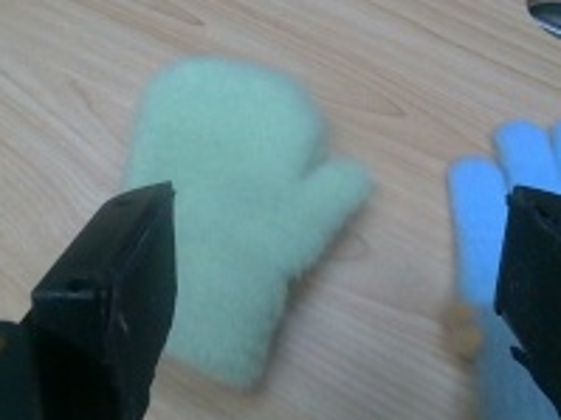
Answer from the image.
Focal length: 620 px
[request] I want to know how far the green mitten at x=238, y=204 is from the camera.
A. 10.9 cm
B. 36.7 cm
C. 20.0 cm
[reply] C.
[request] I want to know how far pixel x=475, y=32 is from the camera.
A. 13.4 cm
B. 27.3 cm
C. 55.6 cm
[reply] B.
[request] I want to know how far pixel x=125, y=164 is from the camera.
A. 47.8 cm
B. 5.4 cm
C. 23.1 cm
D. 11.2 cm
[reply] C.
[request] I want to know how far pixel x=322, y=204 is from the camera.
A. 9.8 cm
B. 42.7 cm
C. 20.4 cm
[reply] C.
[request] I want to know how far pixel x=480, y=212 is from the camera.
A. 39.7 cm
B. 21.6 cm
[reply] B.
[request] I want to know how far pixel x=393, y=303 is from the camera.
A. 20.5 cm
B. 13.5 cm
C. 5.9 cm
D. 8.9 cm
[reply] A.
